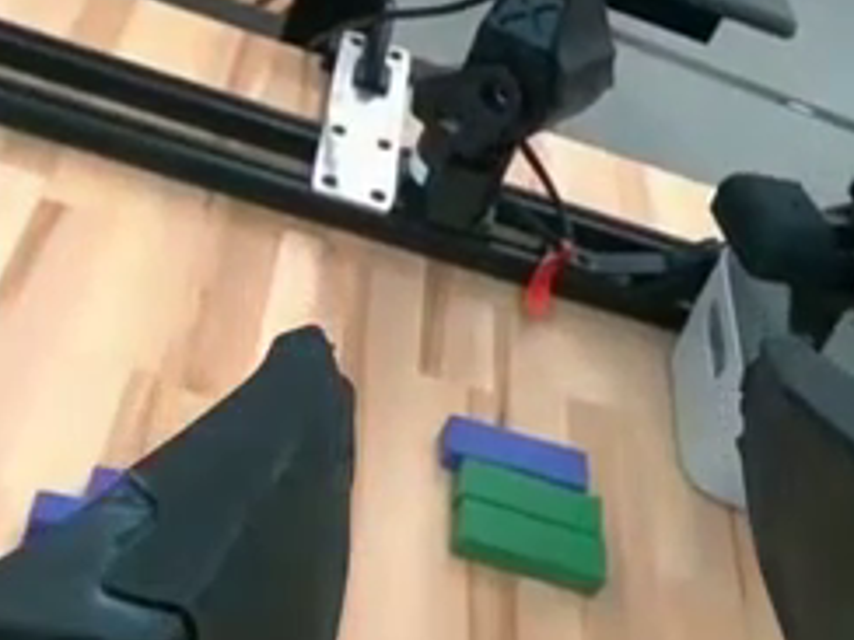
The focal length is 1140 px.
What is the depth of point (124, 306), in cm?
57.4
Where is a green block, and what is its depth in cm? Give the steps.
Position in the image: (502, 540)
Edge pixels: (452, 523), (603, 570)
Apparent span = √((603 − 452)² + (570 − 523)²) = 158 px
Physical span ≈ 7.6 cm
Depth = focal length × physical span / apparent span = 1140 × 7.6 / 158 = 54.8 cm
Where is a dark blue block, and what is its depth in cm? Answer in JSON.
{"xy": [481, 442], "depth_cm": 57.1}
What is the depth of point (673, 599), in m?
0.555
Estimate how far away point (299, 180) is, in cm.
67.7
